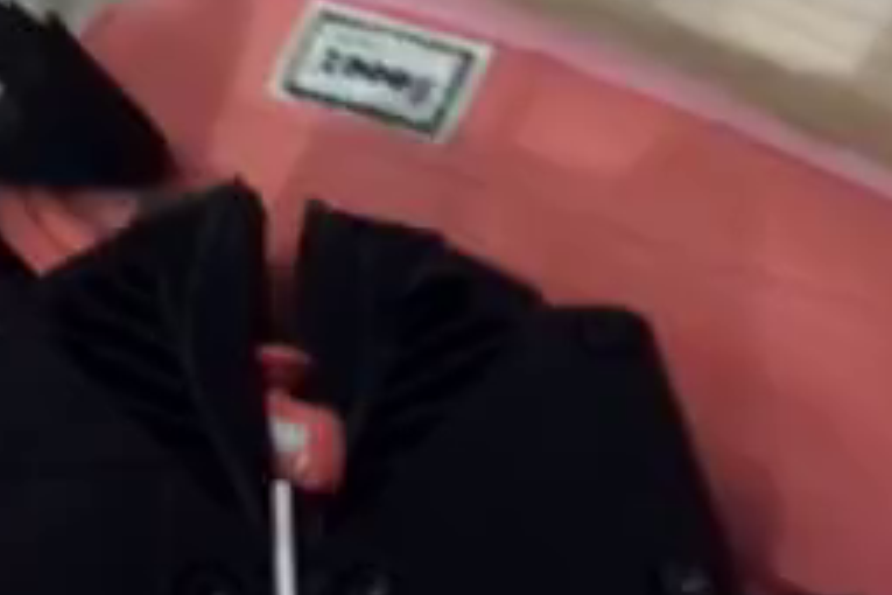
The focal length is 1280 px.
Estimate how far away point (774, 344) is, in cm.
20.2
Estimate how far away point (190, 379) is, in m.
0.137
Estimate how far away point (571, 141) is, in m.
0.220
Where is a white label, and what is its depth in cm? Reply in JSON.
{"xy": [376, 68], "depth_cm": 23.0}
